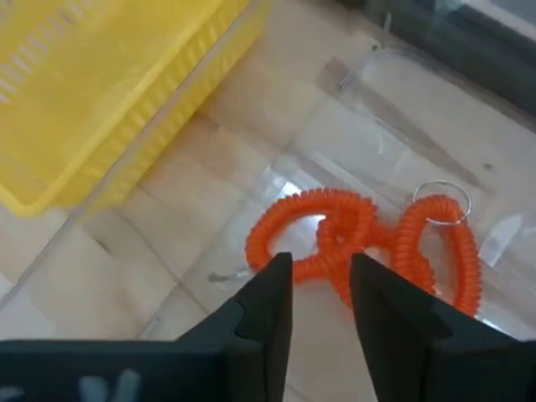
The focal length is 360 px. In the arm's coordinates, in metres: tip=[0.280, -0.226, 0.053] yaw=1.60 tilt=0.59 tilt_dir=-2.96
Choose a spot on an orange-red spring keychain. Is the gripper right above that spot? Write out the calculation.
Orange-red spring keychain: at (351, 230)
Spot straight below the gripper: (324, 271)
Gap right in the picture ≈ 0.013 m
Gap up in the picture ≈ 0.019 m
Picture right, in the arm's axes = (cos(yaw), sin(yaw)) = (cos(1.60), sin(1.60)) = (-0.029, 1.000)
Picture up, in the arm's axes = (-sin(yaw), cos(yaw)) = (-1.000, -0.029)
Move = gap right × picture right + gap up × picture up = 0.013 × (-0.029, 1.000) + 0.019 × (-1.000, -0.029) = (-0.019, 0.012) m
Goal = tip + move = (0.280, -0.226) + (-0.019, 0.012) = (0.261, -0.214) m
Length of the move = √((-0.019)² + 0.012²) = 0.022 m
Lined up (within 0.02 m)? 0.022 ≥ 0.02, so no
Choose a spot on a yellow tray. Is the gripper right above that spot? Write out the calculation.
Yellow tray: at (56, 73)
Spot straight below the gripper: (324, 271)
Gap right in the picture ≈ -0.152 m
Gap up in the picture ≈ 0.111 m
Picture right, in the arm's axes = (cos(yaw), sin(yaw)) = (cos(1.60), sin(1.60)) = (-0.029, 1.000)
Picture up, in the arm's axes = (-sin(yaw), cos(yaw)) = (-1.000, -0.029)
Move = gap right × picture right + gap up × picture up = -0.152 × (-0.029, 1.000) + 0.111 × (-1.000, -0.029) = (-0.107, -0.155) m
Goal = tip + move = (0.280, -0.226) + (-0.107, -0.155) = (0.173, -0.381) m
Length of the move = √((-0.107)² + (-0.155)²) = 0.188 m
Lined up (within 0.02 m)? 0.188 ≥ 0.02, so no
